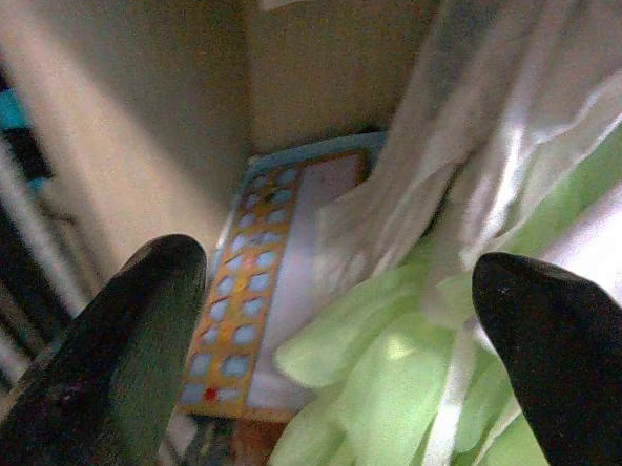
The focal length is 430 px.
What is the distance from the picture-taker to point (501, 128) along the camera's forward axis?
172mm

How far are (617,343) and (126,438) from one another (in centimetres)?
7.4

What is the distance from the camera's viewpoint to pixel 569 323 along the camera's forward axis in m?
0.068

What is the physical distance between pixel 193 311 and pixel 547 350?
7.1cm

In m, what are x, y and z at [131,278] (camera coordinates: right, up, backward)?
(-0.032, -0.008, -0.076)

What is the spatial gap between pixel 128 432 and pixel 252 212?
475mm

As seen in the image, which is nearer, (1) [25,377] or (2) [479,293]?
(1) [25,377]

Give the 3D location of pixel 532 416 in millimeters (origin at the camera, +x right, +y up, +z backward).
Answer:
(42, -35, -80)

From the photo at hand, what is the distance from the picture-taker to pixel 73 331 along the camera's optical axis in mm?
64

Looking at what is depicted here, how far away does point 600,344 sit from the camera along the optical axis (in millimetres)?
62

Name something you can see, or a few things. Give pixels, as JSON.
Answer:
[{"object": "pale green garment", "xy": [396, 404]}, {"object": "patterned board", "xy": [260, 290]}]

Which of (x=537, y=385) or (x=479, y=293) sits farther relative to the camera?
(x=479, y=293)

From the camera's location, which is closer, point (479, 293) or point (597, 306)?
point (597, 306)

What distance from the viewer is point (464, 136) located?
20.4cm

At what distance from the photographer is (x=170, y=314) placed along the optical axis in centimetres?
7.9

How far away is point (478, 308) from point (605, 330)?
0.127 ft

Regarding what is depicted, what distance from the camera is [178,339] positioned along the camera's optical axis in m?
0.085

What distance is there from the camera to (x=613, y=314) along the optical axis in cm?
6.7
